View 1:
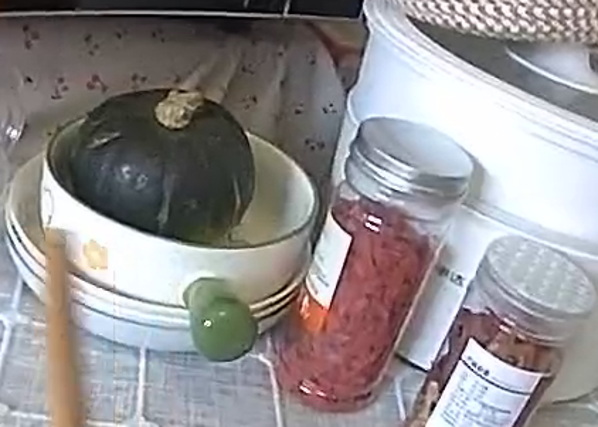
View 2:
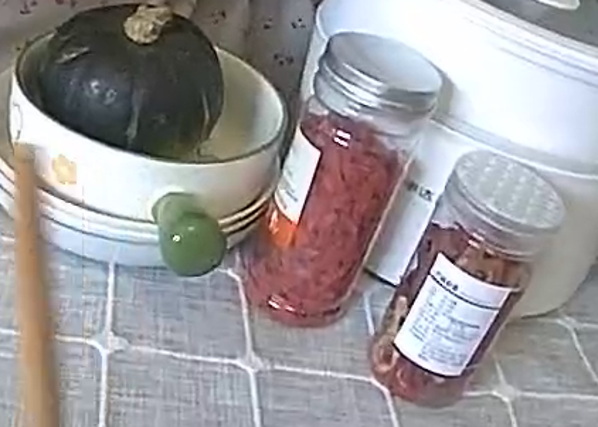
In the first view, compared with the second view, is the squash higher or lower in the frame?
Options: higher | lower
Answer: lower
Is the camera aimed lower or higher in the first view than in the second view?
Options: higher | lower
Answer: higher
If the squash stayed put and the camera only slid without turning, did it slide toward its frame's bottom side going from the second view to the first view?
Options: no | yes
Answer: no
